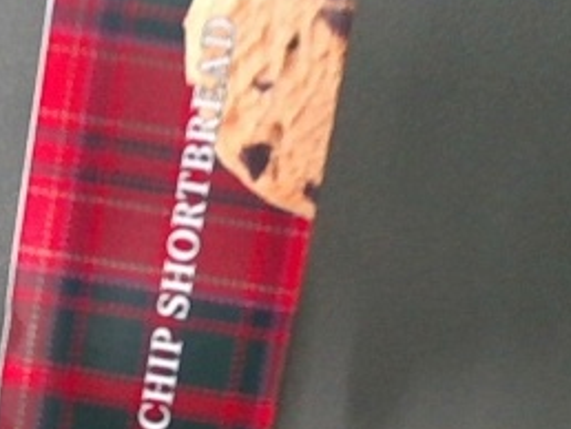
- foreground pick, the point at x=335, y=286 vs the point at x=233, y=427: the point at x=233, y=427
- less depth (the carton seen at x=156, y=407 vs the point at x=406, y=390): the carton seen at x=156, y=407
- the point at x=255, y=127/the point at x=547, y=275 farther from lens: the point at x=547, y=275
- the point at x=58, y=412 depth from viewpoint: 111 millimeters
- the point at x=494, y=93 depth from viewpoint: 209 millimeters
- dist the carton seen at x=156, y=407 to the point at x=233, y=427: 11 millimeters
